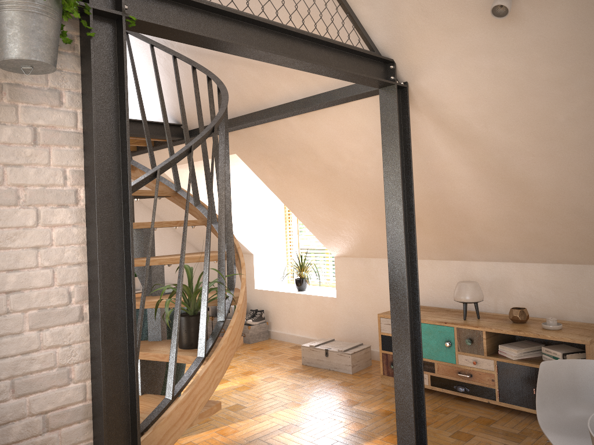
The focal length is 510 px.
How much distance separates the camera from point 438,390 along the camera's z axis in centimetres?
426

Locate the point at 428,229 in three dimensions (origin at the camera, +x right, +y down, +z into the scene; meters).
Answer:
(1.16, 0.25, 4.55)

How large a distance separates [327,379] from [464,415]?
4.60 feet

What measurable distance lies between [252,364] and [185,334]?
2.97 meters

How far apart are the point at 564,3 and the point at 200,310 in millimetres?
2309

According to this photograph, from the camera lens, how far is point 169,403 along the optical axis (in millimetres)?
2295

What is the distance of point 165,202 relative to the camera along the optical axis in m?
6.78

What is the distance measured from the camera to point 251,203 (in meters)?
6.93

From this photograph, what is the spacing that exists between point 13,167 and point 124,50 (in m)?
0.59

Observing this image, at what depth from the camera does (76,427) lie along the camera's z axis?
6.05ft

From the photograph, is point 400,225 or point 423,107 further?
point 423,107

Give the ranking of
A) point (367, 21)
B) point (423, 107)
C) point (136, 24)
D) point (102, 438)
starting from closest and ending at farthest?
point (102, 438)
point (136, 24)
point (367, 21)
point (423, 107)

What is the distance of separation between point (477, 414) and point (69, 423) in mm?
3096

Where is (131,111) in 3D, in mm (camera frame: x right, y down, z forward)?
(-1671, -901, 5186)

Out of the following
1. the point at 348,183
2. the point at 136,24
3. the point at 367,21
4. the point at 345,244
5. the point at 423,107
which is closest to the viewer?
the point at 136,24

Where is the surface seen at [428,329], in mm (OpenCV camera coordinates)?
(1105, 1083, 4321)

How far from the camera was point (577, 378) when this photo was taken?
7.42 ft

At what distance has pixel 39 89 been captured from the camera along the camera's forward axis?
182 cm

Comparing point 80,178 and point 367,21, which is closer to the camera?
point 80,178

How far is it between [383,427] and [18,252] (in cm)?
293

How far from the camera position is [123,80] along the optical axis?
1954 mm

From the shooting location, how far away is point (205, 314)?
8.32 feet

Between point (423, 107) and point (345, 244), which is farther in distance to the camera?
point (345, 244)
